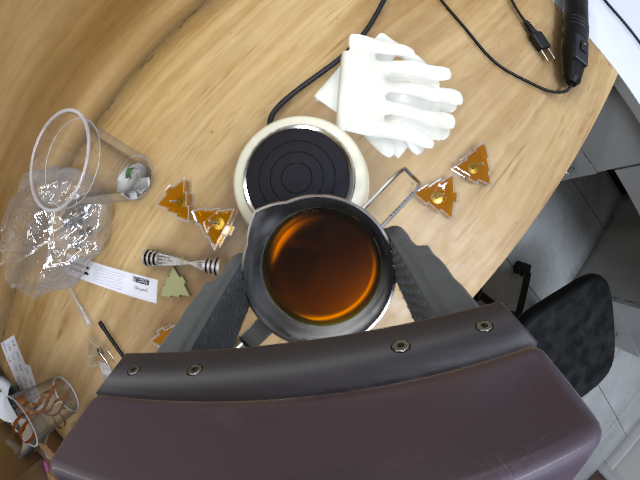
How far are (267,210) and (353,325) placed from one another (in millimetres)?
82

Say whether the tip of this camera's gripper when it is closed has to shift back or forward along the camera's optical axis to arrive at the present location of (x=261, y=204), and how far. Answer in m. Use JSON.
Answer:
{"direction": "forward", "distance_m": 0.054}

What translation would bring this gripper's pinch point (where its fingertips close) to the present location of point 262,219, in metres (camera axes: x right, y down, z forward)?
(-0.031, -0.022, -0.016)

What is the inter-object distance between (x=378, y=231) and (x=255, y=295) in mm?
78

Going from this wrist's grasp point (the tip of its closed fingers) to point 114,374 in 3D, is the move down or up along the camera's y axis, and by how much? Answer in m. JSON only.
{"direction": "down", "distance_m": 0.027}

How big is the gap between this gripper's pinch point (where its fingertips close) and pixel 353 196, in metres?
0.08

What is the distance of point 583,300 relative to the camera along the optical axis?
0.58 meters

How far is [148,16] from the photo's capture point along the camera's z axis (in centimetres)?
25.5

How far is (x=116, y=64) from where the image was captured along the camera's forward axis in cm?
27.4

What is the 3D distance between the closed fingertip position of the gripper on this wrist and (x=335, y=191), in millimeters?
71

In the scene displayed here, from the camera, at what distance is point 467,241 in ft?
0.96

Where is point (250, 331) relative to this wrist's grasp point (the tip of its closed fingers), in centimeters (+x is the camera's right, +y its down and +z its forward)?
(-3.9, 4.2, -1.3)

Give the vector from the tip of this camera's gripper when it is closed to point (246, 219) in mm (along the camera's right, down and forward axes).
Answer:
(-59, -28, 63)

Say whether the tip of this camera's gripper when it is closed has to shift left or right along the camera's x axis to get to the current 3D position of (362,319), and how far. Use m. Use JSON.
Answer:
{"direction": "right", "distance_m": 0.026}

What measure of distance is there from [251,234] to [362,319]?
8.0 centimetres

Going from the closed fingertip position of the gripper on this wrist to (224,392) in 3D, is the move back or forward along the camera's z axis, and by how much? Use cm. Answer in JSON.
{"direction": "back", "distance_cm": 12.5}

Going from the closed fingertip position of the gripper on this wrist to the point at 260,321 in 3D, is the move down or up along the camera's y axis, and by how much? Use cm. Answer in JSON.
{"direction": "down", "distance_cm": 3.4}

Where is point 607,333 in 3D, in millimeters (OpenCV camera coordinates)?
(805, 262, 574)

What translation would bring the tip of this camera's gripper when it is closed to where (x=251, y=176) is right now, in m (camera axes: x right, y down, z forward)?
(-0.053, -0.062, 0.054)

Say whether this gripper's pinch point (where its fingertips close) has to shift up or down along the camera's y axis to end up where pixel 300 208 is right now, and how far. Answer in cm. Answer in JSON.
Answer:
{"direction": "up", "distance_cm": 3.0}
